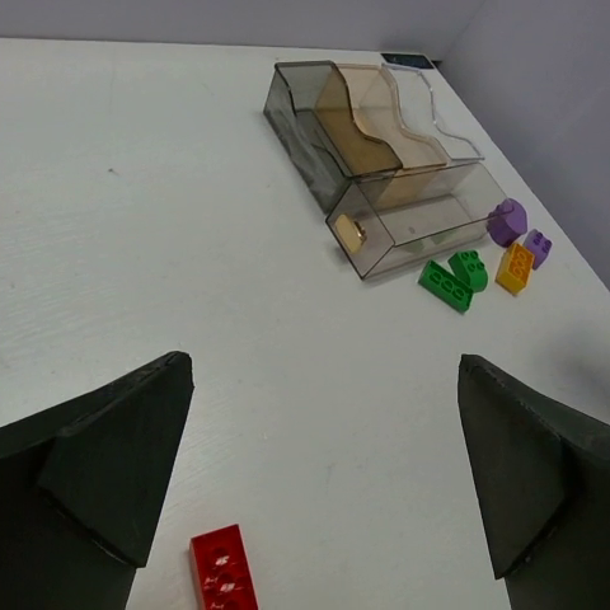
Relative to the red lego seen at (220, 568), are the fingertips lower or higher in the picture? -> higher
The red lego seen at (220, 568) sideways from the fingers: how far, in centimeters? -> left by 7.1
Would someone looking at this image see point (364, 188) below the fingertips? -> no
